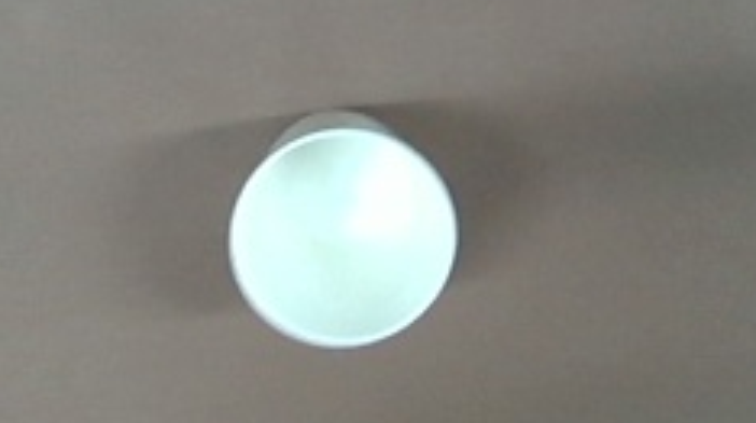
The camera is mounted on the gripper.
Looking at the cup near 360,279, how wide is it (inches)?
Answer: 3.1 inches.
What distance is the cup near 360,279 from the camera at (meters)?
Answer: 0.454 meters.
